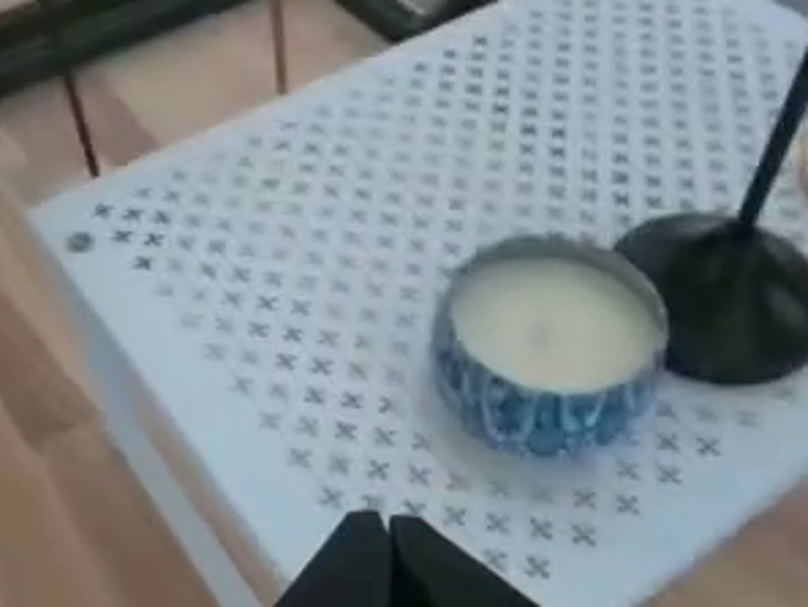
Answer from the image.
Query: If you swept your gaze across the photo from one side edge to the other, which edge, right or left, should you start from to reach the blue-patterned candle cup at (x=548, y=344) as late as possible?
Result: Left
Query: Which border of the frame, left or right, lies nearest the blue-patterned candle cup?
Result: Right
